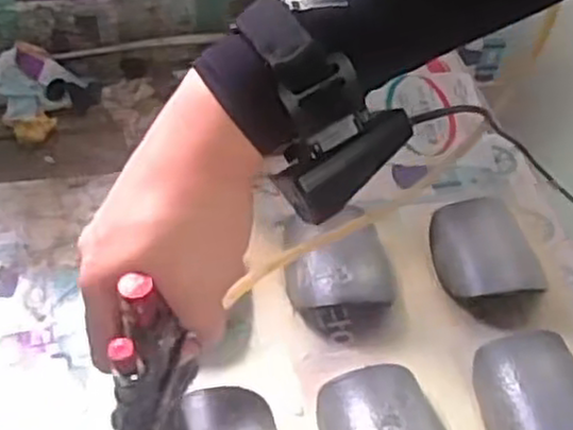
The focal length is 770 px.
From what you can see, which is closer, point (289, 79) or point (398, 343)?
point (289, 79)

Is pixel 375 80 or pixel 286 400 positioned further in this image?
pixel 286 400

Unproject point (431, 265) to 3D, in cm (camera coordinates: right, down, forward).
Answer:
(12.3, 4.3, 65.5)

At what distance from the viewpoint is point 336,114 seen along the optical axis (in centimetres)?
34.1

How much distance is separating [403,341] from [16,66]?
43.6cm

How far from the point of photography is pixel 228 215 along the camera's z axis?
0.348m

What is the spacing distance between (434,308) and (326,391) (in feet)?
0.453

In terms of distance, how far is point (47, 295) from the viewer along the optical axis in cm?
60.9

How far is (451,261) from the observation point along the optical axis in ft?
2.036

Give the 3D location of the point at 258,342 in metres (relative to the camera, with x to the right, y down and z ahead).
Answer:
(-0.021, 0.096, 0.591)

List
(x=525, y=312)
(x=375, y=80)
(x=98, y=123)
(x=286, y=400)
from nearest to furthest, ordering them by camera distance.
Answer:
1. (x=375, y=80)
2. (x=286, y=400)
3. (x=525, y=312)
4. (x=98, y=123)

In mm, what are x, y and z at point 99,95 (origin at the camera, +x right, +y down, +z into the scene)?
(-188, -121, 771)

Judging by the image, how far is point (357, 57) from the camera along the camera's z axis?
35.9 centimetres

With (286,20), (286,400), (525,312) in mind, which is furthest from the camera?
(525,312)

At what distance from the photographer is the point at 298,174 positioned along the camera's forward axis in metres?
0.363

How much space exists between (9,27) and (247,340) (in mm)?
400

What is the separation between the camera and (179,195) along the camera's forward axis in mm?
334

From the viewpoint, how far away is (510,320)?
2.013 ft

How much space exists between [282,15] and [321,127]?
0.176 feet

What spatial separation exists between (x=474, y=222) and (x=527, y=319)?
3.42 inches

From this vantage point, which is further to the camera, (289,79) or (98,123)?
(98,123)

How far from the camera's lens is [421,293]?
2.094ft

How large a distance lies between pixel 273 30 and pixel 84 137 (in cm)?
44.4
